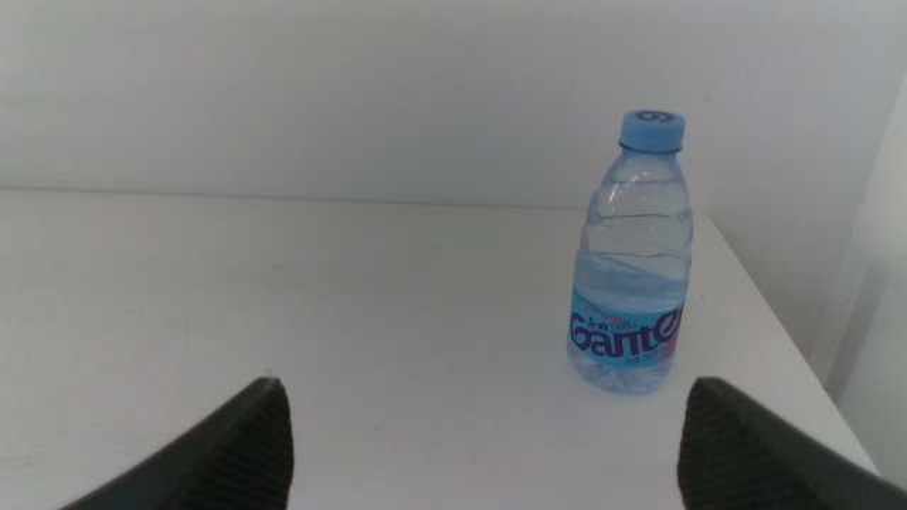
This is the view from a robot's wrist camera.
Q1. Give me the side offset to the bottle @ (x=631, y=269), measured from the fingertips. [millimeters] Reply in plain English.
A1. Relative to the jaws, the side-to-side position of the bottle @ (x=631, y=269) is 92mm to the right.

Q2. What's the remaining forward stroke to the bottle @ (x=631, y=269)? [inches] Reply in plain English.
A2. Measured along the approach axis, the fingertips are short of the bottle @ (x=631, y=269) by 9.1in.

